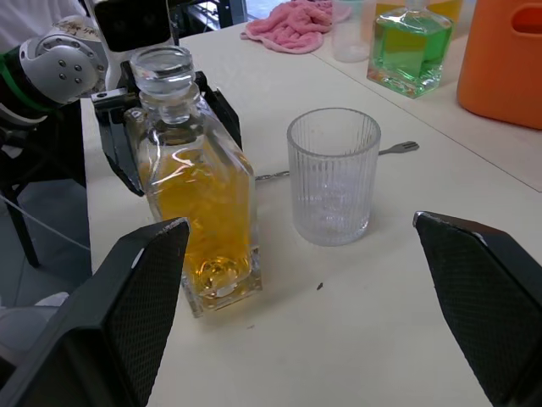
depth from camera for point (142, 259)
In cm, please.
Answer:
6.9 cm
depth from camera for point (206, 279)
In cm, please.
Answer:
20.7 cm
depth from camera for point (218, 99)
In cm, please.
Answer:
23.5 cm
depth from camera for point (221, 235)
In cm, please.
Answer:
19.1 cm
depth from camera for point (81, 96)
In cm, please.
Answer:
29.7 cm
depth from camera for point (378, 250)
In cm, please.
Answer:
27.5 cm
